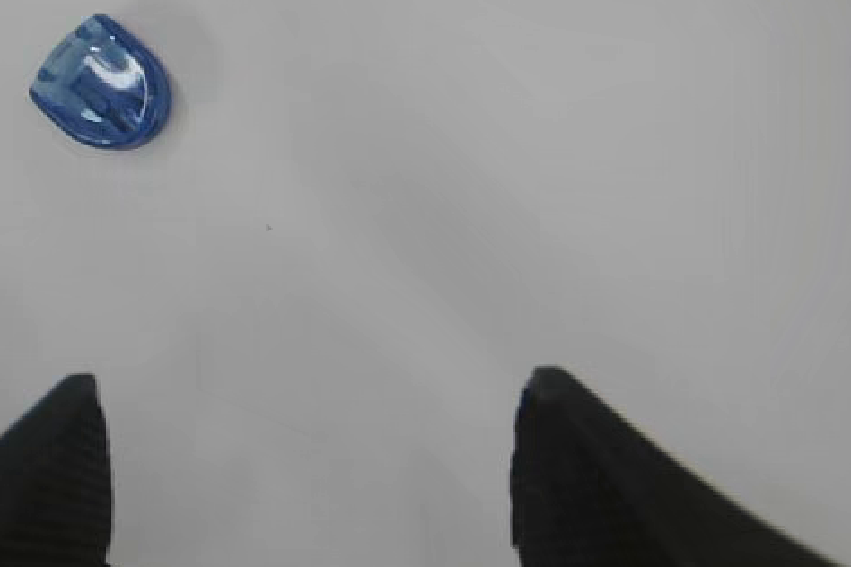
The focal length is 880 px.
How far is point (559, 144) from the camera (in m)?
0.28
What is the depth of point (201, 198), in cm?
29.3
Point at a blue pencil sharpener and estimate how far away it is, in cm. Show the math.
Position in the image: (101, 85)
Opposite edges: (59, 44), (151, 137)
Size in pixels = √((151 - 59)² + (137 - 44)²) = 131 px
Physical size ≈ 4.1 cm
Depth = focal length × physical size / size in pixels = 880 × 4.1 / 131 = 27.5 cm
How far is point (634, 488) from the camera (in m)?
0.09
